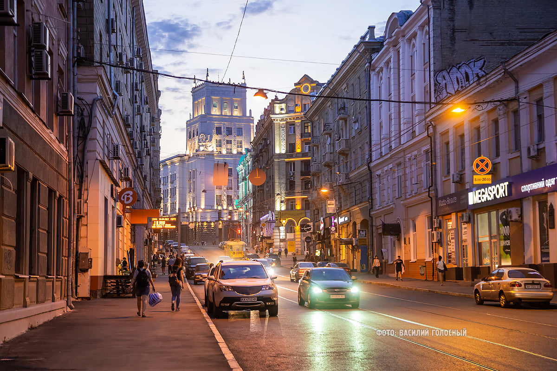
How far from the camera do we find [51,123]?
64.7 feet

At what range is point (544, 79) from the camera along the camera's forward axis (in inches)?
1163

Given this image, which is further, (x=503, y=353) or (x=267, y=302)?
(x=267, y=302)

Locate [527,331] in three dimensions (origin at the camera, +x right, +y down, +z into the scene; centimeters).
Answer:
(539, 317, 1503)

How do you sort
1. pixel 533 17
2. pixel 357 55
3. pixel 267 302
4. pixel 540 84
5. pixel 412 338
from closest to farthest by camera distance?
1. pixel 412 338
2. pixel 267 302
3. pixel 540 84
4. pixel 533 17
5. pixel 357 55

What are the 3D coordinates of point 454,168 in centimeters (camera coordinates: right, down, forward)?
(1002, -97, 3950)

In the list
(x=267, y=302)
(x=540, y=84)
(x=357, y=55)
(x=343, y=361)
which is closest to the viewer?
(x=343, y=361)

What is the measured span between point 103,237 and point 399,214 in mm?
25845

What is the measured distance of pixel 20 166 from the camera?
15047 mm

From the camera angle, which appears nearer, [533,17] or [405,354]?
[405,354]

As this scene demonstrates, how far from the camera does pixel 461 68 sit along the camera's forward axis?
42312 millimetres

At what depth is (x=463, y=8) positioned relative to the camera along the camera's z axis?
42938mm

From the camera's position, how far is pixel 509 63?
31.6m

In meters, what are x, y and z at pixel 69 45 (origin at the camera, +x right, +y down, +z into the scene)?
(-6.66, -4.48, 22.12)

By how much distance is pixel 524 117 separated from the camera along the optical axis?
31.2 metres

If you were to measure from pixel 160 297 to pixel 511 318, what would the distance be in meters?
10.0

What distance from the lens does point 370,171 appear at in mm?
56375

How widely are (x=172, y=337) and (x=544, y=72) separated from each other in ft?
71.2

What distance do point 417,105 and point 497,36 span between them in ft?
21.6

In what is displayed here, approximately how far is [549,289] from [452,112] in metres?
17.8

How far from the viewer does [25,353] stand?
11945mm

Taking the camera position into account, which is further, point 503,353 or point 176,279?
point 176,279

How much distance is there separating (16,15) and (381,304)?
15398mm
